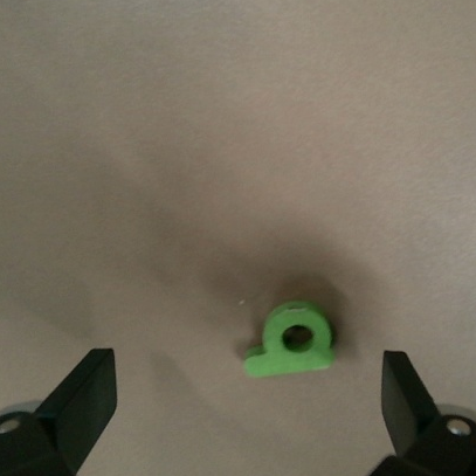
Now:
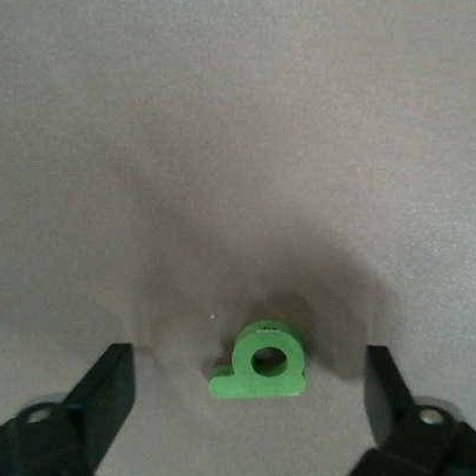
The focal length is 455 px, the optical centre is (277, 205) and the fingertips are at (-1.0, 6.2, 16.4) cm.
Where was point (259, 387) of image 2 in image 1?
[291, 363]
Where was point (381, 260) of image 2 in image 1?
[394, 236]
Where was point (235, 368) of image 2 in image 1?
[267, 348]
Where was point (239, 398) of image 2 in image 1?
[272, 375]
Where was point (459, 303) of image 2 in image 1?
[470, 270]
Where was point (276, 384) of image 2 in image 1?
[306, 359]
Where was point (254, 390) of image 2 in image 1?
[286, 366]
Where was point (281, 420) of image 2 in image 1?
[314, 393]
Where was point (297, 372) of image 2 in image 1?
[325, 346]
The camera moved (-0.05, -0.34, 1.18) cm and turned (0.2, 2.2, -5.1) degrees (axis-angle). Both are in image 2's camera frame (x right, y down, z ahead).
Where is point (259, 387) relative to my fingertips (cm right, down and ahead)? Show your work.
In image 1: (291, 363)
Lens distortion: small
Without the rotation = (291, 363) rotated by (-0.2, -2.2, 5.1) degrees = (259, 365)
Parallax in y = 365 - 387 = -22 px
Pixels from centre = 365 - 205 = 160 px
Depth = (focal length · move down - pixels from centre · move ahead) / parallax = (455 · (-0.34) - 160 · 1.18) / (-22) = (-154.7 - 188.8) / (-22) = -343.5 / (-22) = 15.6 cm
Right of the camera = (x - centre x) · depth / focal length = (259 - 277) · 15.6 / 455 = -0.6 cm
Down from the camera = (y - centre y) · depth / focal length = (387 - 205) · 15.6 / 455 = 6.2 cm
From the fingertips = (right, down, depth) - fingertips = (-0.6, 6.2, 15.6) - (-1.0, 6.2, 16.4) = (0.4, 0.0, -0.8) cm
Between the fingers? yes
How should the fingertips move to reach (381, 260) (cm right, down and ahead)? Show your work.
In image 1: (394, 236)
Lens distortion: small
Without the rotation = (394, 236) rotated by (-0.2, -2.2, 5.1) degrees = (372, 247)
Parallax in y = 247 - 260 = -13 px
Pixels from centre = 247 - 205 = 42 px
Depth = (focal length · move down - pixels from centre · move ahead) / parallax = (455 · (-0.34) - 42 · 1.18) / (-13) = (-154.7 - 49.56) / (-13) = -204.26 / (-13) = 15.7 cm
Right of the camera = (x - centre x) · depth / focal length = (381 - 277) · 15.7 / 455 = 3.6 cm
Down from the camera = (y - centre y) · depth / focal length = (260 - 205) · 15.7 / 455 = 1.9 cm
From the fingertips = (right, down, depth) - fingertips = (3.6, 1.9, 15.7) - (-1.0, 6.2, 16.4) = (4.6, -4.3, -0.7) cm
Between the fingers? no
